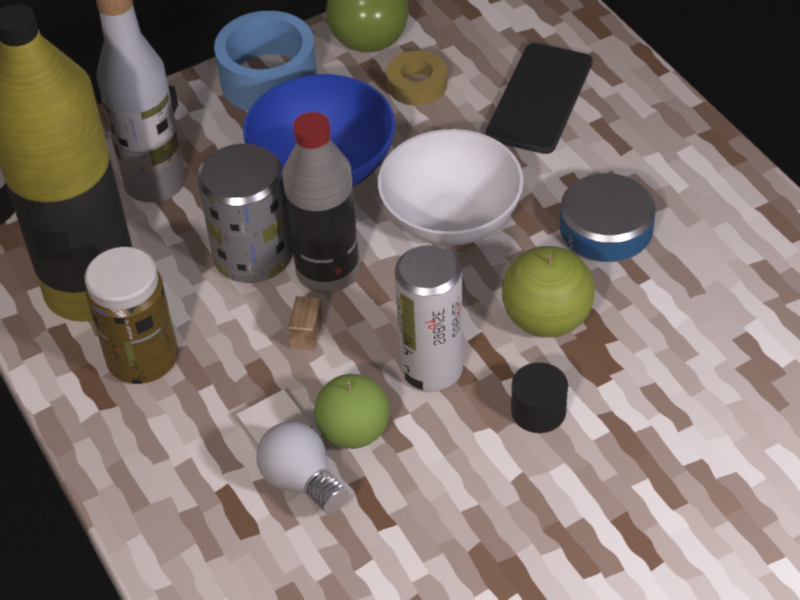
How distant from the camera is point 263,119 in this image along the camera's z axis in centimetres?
152.6

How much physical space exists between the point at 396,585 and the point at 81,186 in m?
0.409

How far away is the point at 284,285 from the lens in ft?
4.721

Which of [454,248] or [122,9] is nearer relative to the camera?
[122,9]

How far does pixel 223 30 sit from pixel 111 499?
523 millimetres

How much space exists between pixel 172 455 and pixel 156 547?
0.088 m

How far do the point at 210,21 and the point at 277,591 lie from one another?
69.97 inches

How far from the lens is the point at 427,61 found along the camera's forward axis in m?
1.594

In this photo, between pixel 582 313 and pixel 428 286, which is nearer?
pixel 428 286

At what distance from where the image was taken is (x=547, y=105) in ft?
5.127

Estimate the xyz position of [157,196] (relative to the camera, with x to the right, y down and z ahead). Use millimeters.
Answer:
(-228, -97, 1506)

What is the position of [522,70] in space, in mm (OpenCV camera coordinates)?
(122, -229, 1596)

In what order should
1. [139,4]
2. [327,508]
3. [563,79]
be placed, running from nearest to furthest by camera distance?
1. [327,508]
2. [563,79]
3. [139,4]

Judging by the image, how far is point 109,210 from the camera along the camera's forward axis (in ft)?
4.418

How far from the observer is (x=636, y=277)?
142.8 cm

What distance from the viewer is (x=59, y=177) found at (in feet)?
4.212

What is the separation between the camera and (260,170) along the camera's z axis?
54.26 inches
